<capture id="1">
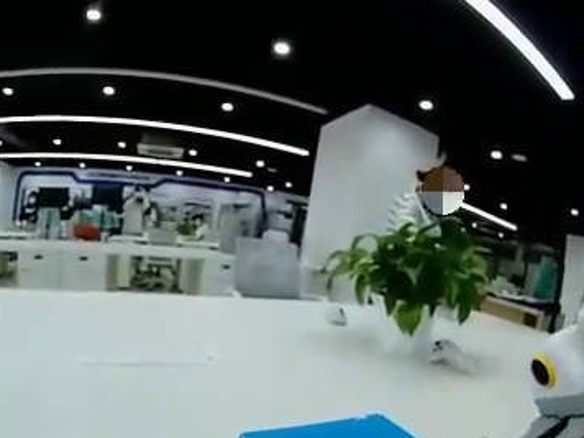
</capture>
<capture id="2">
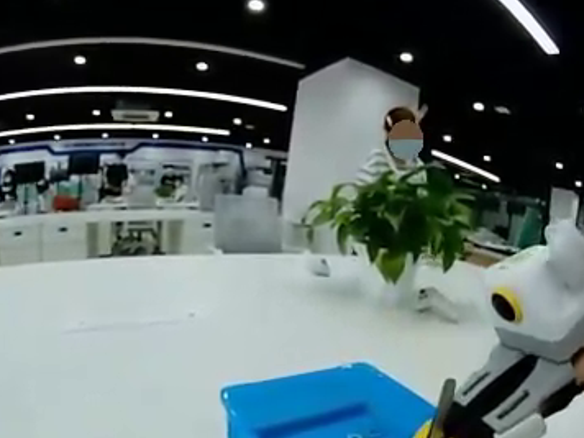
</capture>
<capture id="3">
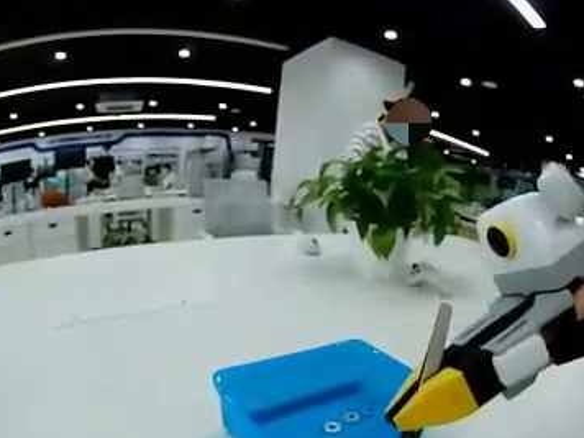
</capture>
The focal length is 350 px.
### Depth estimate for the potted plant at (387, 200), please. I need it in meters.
around 0.7 meters

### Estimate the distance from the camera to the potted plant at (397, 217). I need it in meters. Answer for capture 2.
around 0.7 meters

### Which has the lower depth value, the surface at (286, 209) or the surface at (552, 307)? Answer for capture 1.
the surface at (552, 307)

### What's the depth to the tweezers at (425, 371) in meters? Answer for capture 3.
around 0.2 meters

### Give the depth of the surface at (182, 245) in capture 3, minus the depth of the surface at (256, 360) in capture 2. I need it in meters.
0.6 meters

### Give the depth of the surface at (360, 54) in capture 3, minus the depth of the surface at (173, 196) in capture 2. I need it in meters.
-1.8 meters

